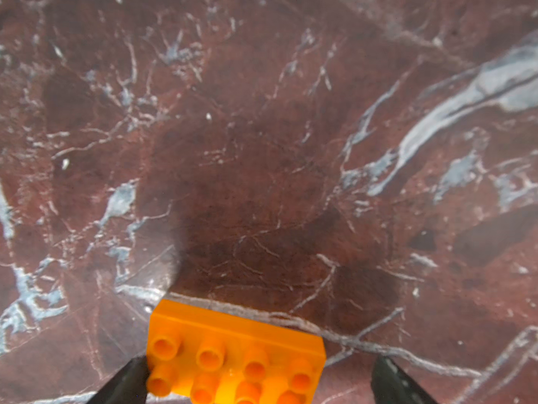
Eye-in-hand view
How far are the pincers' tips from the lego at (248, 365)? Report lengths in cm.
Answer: 0.7 cm
